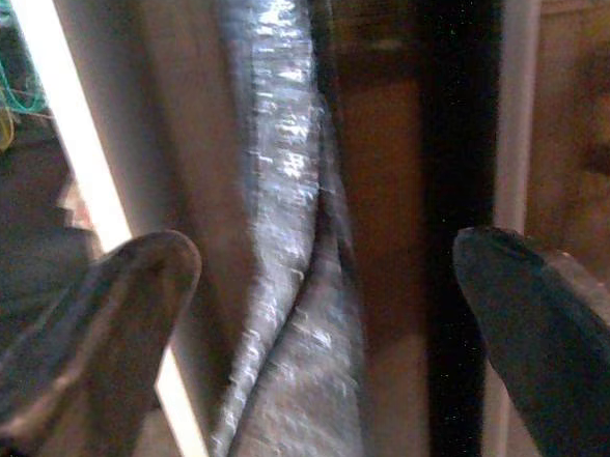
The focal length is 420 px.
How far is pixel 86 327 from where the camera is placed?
0.06 metres

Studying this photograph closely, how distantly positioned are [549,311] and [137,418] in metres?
0.07

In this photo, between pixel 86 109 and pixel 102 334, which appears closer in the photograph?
pixel 102 334

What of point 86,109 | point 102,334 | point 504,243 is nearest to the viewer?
point 102,334

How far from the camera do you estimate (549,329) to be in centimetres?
6.8

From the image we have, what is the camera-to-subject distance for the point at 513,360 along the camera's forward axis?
7.9cm

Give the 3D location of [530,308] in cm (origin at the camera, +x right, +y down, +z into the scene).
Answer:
(4.0, 1.4, 7.2)

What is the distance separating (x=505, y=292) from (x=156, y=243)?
2.77 inches

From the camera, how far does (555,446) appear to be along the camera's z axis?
0.228 feet

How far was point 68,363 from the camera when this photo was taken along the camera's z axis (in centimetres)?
5.7

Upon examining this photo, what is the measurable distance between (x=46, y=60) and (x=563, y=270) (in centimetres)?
26.3

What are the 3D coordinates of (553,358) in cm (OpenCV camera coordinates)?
(4.1, 2.1, 6.7)

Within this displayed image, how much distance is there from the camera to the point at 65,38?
0.23 meters

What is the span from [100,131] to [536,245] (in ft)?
0.81

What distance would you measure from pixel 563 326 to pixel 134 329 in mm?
70

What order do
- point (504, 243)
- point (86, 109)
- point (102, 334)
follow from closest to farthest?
1. point (102, 334)
2. point (504, 243)
3. point (86, 109)

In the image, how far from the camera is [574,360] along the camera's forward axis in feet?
0.21

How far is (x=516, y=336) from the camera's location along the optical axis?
0.08m

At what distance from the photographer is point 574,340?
0.06 meters

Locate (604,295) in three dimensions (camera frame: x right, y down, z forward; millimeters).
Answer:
(47, 11, 65)

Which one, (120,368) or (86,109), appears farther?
(86,109)
